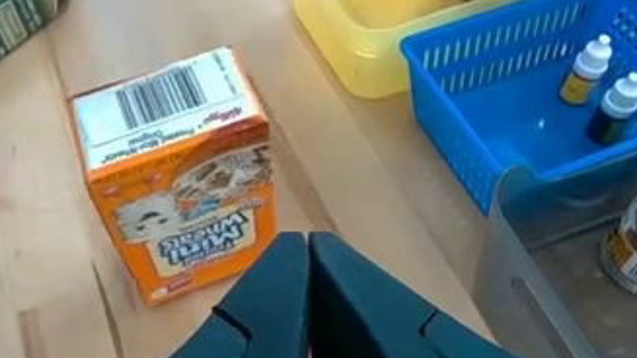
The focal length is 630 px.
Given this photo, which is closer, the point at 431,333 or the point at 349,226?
the point at 431,333

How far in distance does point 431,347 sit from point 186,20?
42.1 centimetres

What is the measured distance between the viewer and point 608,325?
32.9 cm

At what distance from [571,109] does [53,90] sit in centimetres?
33.4

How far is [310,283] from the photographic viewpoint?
8.8 centimetres

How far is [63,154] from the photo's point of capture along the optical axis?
38.0 centimetres

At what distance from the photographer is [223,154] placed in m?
0.24

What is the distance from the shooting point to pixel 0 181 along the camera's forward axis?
367 millimetres

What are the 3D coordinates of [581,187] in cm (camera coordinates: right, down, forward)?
(13.0, 0.4, 32.9)

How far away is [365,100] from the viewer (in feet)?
1.35

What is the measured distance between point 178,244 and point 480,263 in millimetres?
145

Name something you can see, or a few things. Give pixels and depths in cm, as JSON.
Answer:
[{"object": "orange box", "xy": [178, 197], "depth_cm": 25.0}]

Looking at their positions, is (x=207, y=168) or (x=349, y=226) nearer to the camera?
(x=207, y=168)

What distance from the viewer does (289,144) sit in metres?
0.39

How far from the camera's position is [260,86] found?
0.42 m

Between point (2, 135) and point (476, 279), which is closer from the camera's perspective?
point (476, 279)

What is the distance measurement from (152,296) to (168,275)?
0.02m

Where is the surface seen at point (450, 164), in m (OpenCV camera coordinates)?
(0.075, -0.009, 0.375)
